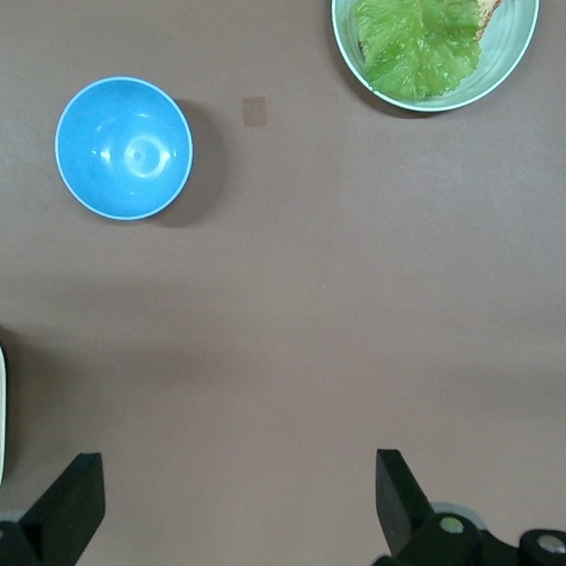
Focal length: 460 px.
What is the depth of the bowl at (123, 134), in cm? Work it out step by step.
True size ≈ 13.5 cm
Edge pixels: (123, 76), (123, 219)
Size in pixels = 219 − 76 = 143 px
Depth = focal length × true size ÷ size in pixels = 460 × 13.5 ÷ 143 = 43.4 cm
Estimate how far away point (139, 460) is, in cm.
55.1
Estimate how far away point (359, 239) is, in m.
0.501
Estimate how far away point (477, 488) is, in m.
0.539
